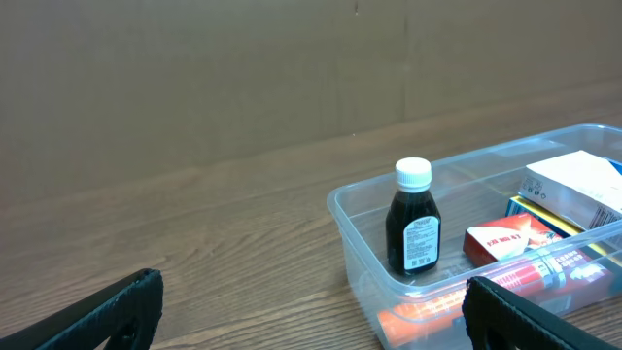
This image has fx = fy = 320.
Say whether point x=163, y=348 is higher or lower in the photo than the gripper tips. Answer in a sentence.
In the photo, point x=163, y=348 appears lower than the gripper tips.
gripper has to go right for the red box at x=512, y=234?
Yes
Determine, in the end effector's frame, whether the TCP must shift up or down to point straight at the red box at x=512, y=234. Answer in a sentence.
You'd move down.
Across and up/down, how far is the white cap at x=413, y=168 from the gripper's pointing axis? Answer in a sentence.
Go 8.6cm to the right and 4.0cm down.
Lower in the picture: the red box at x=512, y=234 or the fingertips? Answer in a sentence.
In the picture, the fingertips appear lower than the red box at x=512, y=234.
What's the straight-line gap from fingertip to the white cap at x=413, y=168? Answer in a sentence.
The gap is 19.8cm.
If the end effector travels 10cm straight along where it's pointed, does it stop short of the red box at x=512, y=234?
Yes
